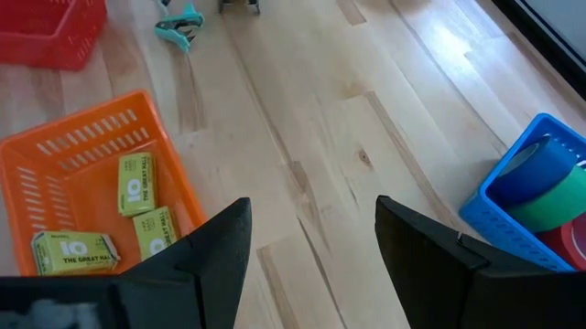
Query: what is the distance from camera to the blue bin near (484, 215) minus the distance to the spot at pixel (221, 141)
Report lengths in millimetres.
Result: -54
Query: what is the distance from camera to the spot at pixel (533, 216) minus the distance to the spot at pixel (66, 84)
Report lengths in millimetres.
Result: -67
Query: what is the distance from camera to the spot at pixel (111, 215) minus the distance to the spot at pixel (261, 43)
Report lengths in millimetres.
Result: -90
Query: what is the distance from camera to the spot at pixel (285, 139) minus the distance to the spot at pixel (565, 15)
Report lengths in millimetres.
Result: -95
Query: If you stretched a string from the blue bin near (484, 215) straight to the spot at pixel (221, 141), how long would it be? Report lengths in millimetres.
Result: 241
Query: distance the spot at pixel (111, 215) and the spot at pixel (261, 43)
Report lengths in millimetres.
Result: 240
